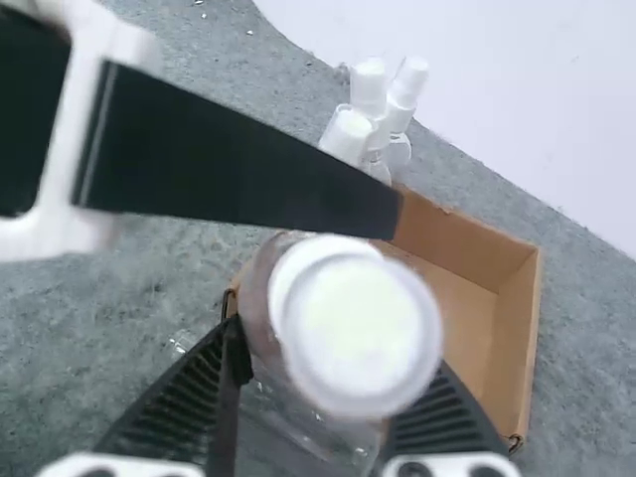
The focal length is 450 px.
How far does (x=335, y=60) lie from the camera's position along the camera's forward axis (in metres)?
0.539

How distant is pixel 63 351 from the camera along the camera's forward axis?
23.7 cm

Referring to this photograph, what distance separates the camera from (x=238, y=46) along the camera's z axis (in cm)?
54.0

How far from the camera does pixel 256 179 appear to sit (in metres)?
0.080

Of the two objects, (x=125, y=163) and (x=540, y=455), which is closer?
(x=125, y=163)

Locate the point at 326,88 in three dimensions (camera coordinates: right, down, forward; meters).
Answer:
(0.013, -0.166, 0.506)

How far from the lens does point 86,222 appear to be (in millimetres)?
75

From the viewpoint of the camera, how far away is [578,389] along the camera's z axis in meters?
0.280

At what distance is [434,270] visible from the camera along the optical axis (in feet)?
1.036

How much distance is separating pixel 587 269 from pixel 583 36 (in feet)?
0.617

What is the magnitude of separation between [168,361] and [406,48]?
1.289 ft

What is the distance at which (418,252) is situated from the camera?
0.320 metres

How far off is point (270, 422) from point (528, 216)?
0.983 feet

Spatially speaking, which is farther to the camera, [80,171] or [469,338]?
[469,338]

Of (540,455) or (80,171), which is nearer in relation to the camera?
(80,171)

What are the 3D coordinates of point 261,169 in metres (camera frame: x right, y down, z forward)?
(-0.009, -0.012, 0.080)

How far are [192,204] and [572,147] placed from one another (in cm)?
41.0

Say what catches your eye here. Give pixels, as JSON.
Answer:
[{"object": "box", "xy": [497, 298]}]
